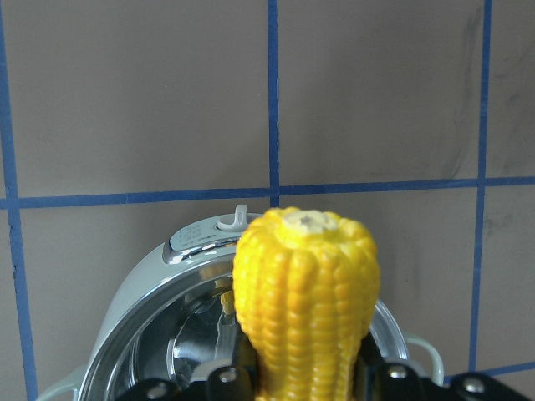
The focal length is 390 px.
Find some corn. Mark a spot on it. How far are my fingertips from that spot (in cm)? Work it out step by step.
Where the fingertips would meet: pixel (299, 340), depth ≈ 16.0 cm
Corn: pixel (305, 275), depth ≈ 11.9 cm
Ahead = object depth - fingertip depth = 11.9 - 16.0 = -4.1 cm
Right of the fingertips ≈ -0.1 cm
Down from the fingertips ≈ -3.5 cm
Straight-line distance = sqrt(ahead^2 + right^2 + down^2) = sqrt((-4.1)^2 + (-0.1)^2 + (-3.5)^2) = 5.4 cm
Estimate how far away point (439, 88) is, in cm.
41.8
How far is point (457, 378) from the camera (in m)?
0.108
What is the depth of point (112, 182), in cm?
36.1
